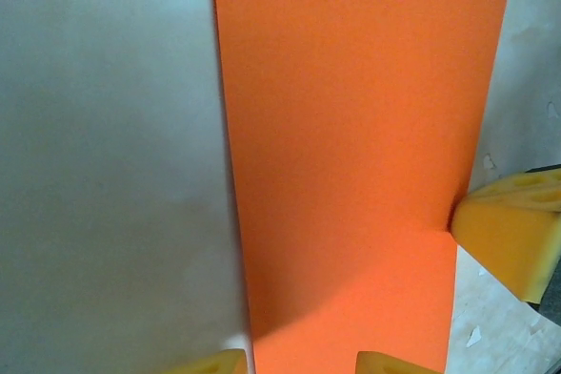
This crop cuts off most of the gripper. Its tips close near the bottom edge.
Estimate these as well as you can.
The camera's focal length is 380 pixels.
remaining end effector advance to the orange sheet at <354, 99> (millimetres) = 33
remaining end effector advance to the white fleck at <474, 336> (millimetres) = 85
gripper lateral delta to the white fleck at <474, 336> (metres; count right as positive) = 0.09
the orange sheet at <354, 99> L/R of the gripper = right
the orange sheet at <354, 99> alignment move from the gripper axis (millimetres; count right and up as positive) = 14, 60
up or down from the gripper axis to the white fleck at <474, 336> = down
